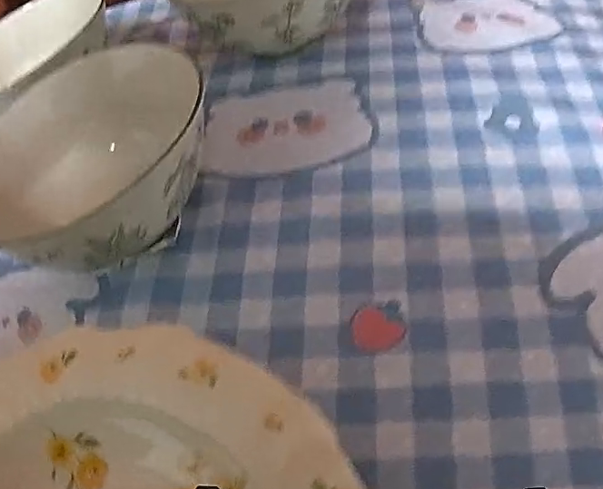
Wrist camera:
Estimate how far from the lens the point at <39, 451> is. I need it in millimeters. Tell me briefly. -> Approximately 191 mm.
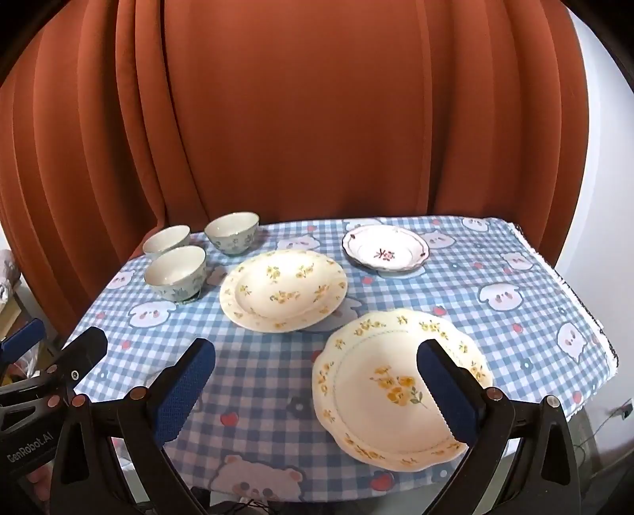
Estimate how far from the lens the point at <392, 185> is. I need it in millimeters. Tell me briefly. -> Approximately 574 mm.
